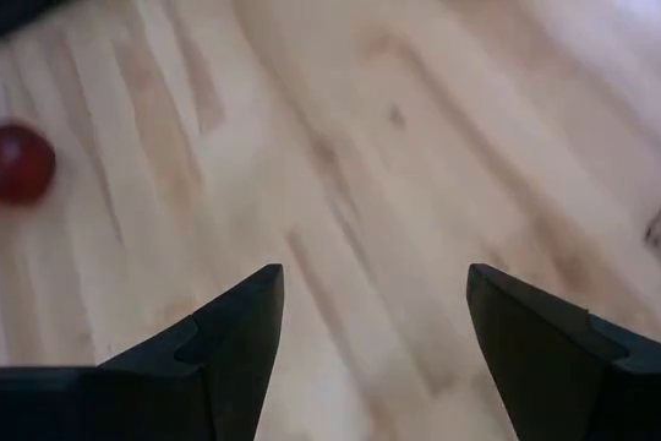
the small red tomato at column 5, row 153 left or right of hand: Left
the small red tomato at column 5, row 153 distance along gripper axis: 0.244 m
